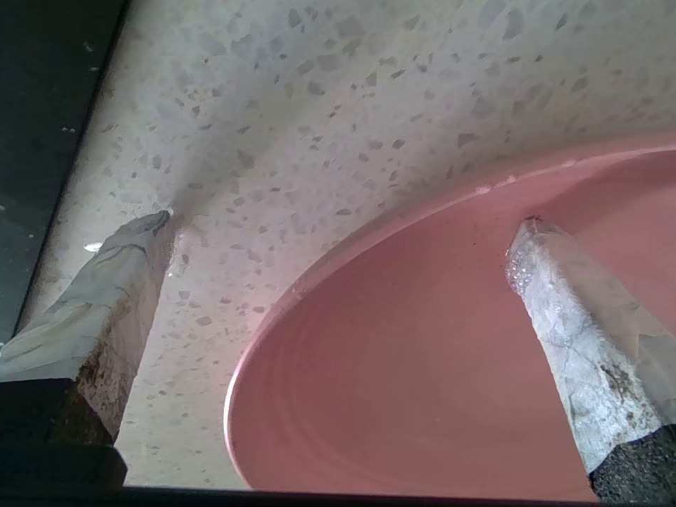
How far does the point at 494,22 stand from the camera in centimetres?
10.8

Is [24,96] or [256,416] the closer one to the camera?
[24,96]

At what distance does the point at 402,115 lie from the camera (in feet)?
0.387

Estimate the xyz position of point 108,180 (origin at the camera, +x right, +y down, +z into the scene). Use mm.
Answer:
(-62, -20, 118)

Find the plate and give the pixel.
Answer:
(408, 365)

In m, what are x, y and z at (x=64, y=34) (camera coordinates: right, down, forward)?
(-0.060, -0.048, 0.095)

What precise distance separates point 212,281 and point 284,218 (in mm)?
32

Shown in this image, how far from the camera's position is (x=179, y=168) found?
0.392 feet

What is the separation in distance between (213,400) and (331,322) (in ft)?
0.198

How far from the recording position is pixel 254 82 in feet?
0.360

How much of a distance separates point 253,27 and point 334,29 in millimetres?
18

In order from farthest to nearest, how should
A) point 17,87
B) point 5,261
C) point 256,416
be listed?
point 256,416
point 5,261
point 17,87

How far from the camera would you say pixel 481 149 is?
124 mm

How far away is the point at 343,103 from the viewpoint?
0.377 ft

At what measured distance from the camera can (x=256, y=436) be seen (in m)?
0.165

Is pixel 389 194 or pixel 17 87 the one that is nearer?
pixel 17 87

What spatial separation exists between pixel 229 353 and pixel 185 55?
97mm

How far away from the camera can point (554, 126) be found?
121 millimetres
